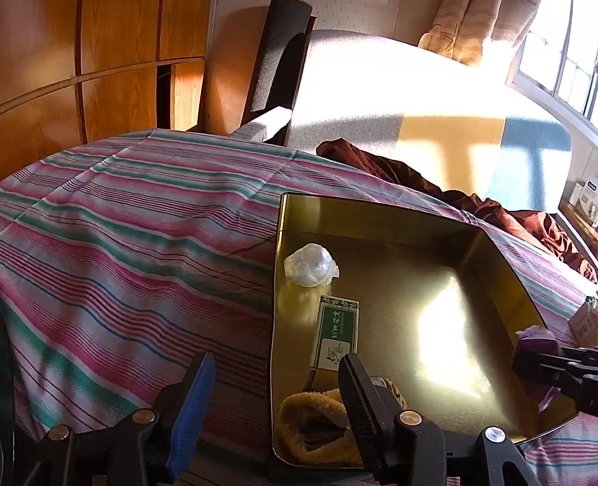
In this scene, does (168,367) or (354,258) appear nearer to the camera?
(168,367)

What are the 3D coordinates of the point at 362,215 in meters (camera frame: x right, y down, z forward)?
(0.075, -0.033, 0.347)

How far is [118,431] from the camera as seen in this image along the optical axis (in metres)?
0.057

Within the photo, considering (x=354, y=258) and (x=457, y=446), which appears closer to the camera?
(x=457, y=446)

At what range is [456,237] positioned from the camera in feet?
1.183

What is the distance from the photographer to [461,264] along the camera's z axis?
36.4cm

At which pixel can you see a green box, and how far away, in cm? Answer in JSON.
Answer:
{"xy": [337, 332], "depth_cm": 20.4}

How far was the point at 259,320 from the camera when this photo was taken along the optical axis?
243 millimetres

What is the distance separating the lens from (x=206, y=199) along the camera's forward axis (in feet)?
1.266

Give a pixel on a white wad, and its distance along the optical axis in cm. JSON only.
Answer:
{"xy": [310, 264], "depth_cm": 25.2}

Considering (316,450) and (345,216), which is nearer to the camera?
(316,450)

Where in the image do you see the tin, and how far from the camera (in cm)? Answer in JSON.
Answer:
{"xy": [380, 227], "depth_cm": 35.8}

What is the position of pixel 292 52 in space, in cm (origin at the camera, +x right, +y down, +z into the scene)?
(-0.7, -71.8, 95.6)

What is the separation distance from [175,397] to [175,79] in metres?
1.155

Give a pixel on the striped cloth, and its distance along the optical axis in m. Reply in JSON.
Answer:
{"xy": [107, 232], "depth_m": 0.298}

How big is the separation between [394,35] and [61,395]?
1.396m

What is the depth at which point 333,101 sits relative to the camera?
3.134 ft

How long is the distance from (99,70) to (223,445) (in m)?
0.930

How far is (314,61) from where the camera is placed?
91.9 centimetres

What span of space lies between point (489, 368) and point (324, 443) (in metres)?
0.202

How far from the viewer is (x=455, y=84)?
0.841m
